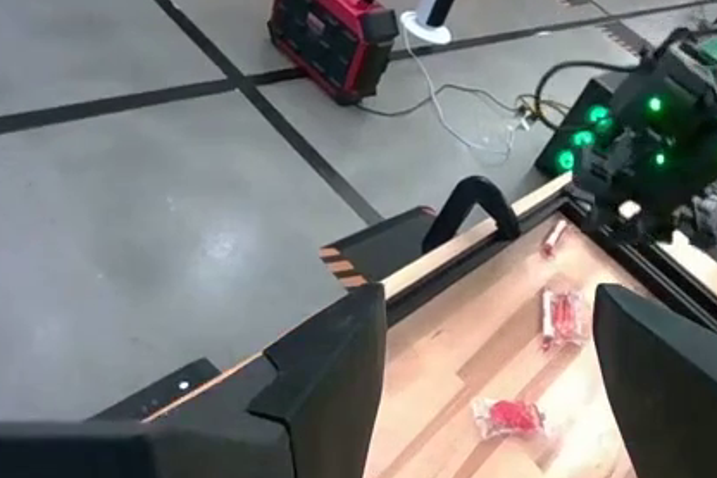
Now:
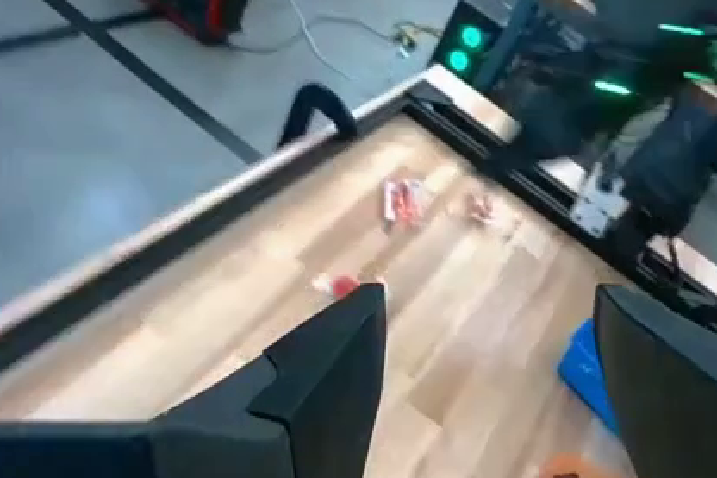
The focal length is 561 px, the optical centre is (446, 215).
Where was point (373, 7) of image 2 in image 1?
[498, 79]
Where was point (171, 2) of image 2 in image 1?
[316, 64]
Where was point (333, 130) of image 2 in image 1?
[493, 227]
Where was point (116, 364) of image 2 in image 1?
out of view
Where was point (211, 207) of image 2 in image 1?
hidden
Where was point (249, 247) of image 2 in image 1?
[408, 356]
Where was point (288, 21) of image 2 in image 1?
[418, 87]
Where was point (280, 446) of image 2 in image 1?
on the gripper
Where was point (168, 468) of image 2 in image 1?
on the gripper
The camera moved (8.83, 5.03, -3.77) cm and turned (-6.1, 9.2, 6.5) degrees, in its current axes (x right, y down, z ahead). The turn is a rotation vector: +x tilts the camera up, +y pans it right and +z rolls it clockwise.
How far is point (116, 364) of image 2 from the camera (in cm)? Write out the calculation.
In image 1: out of view, so can't triangulate
Estimated depth ≈ 41.7 cm
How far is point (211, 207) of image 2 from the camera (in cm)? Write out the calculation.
In image 1: hidden, so can't triangulate
Estimated depth ≈ 53.7 cm
